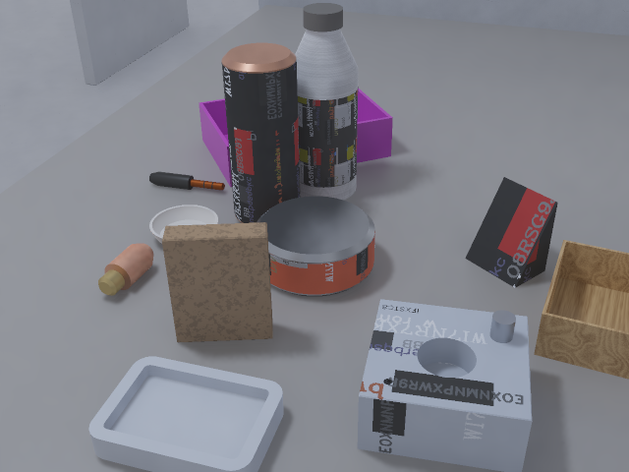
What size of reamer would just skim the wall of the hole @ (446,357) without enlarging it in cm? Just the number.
3.1
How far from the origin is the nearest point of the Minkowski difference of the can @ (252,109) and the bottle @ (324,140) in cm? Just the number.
1.0
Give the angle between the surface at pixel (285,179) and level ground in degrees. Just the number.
90
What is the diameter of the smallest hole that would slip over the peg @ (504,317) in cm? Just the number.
1.3
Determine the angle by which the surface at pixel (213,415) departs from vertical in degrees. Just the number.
90
